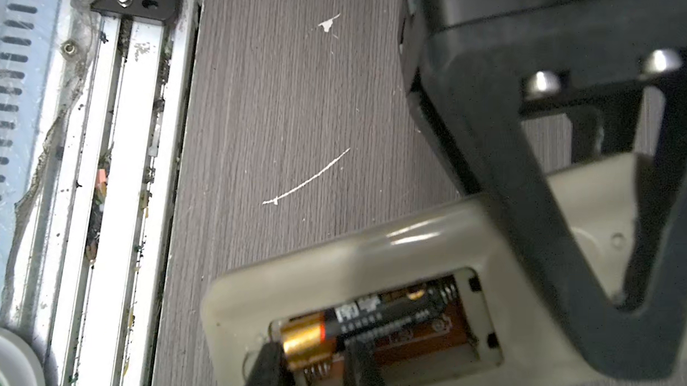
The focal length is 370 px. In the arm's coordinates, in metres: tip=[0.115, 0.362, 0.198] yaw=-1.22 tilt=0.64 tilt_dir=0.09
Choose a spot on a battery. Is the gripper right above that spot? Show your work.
Battery: at (360, 321)
Spot straight below the gripper: (309, 357)
Offset right in the picture ≈ 0.013 m
Offset up in the picture ≈ 0.008 m
Picture right, in the arm's axes = (cos(yaw), sin(yaw)) = (cos(-1.22), sin(-1.22)) = (0.344, -0.939)
Picture up, in the arm's axes = (-sin(yaw), cos(yaw)) = (0.939, 0.344)
Move = offset right × picture right + offset up × picture up = 0.013 × (0.344, -0.939) + 0.008 × (0.939, 0.344) = (0.012, -0.009) m
New position = tip + move = (0.115, 0.362) + (0.012, -0.009) = (0.127, 0.353) m
Length of the move = √(0.012² + (-0.009)²) = 0.015 m
Lined up (within 0.02 m)? 0.015 < 0.02, so yes
